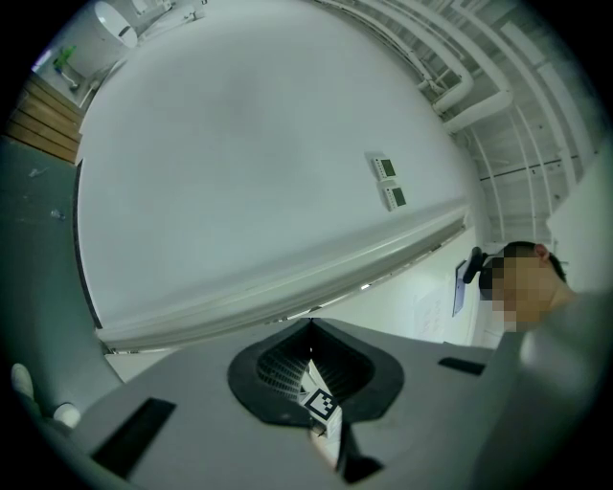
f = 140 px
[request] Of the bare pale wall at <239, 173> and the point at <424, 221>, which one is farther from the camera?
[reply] point at <424, 221>
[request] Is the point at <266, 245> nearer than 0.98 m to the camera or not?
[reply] Yes.
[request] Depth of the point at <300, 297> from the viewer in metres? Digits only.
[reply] 0.402
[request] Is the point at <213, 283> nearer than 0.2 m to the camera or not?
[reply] No.
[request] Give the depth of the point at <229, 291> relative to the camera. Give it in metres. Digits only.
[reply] 0.368
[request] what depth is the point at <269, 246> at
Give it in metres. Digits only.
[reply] 0.400
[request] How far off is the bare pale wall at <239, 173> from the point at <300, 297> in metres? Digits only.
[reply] 0.408
